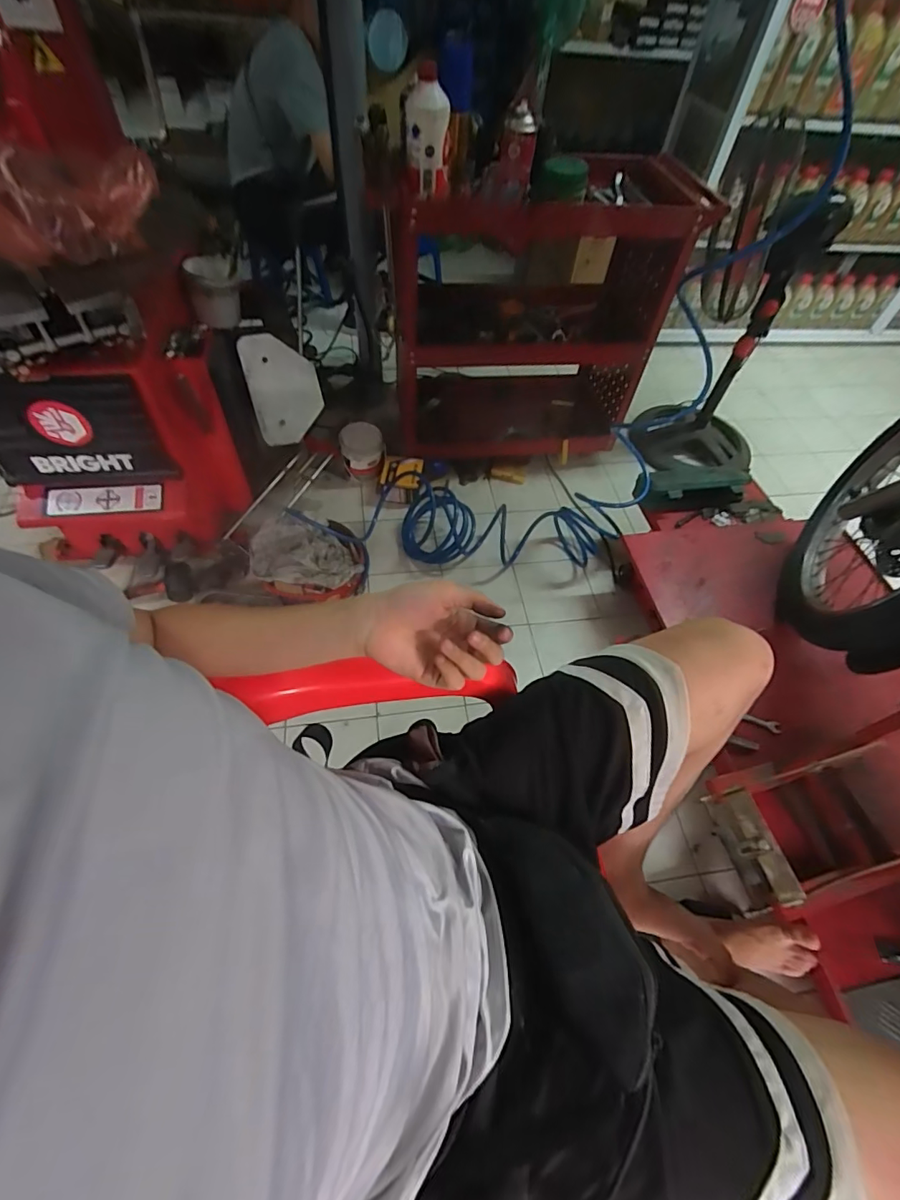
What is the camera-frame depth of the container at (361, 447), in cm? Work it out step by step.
Opposite edges: (361, 421), (361, 479)
True span across the line of sight: about 17.4 cm
Span in the image = 479 - 421 = 58 px
Focal length: about 490 px
Depth = focal length * true span / span in the image = 490 * 17.4 / 58 = 147.0 cm
